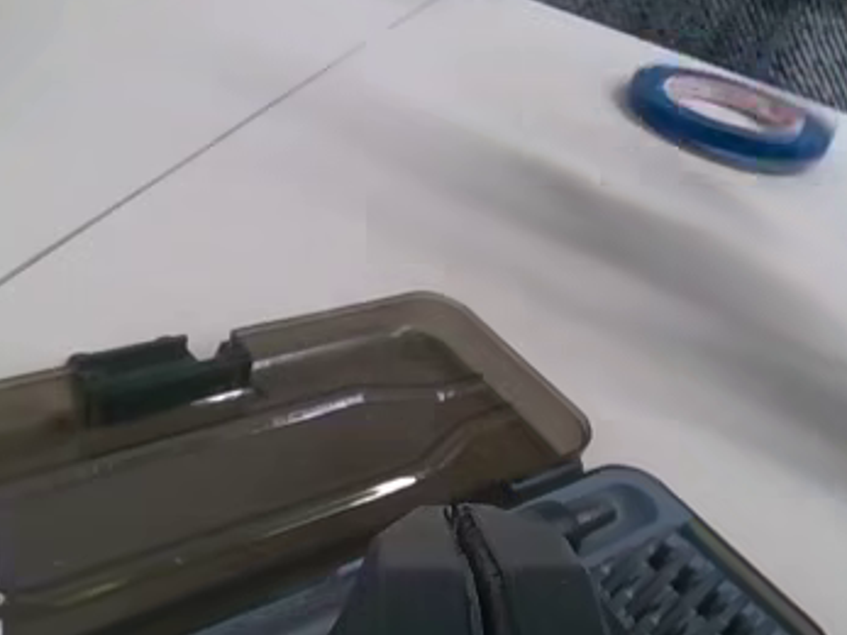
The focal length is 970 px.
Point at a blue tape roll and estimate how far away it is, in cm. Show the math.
Location: (787, 135)
Edges: (630, 82), (821, 157)
Apparent size = √((821 − 630)² + (157 − 82)²) = 205 px
Actual size ≈ 11.7 cm
Distance = focal length × actual size / apparent size = 970 × 11.7 / 205 = 55.4 cm
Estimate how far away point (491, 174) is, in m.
0.43
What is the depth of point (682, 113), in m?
0.53
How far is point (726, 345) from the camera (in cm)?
36.8
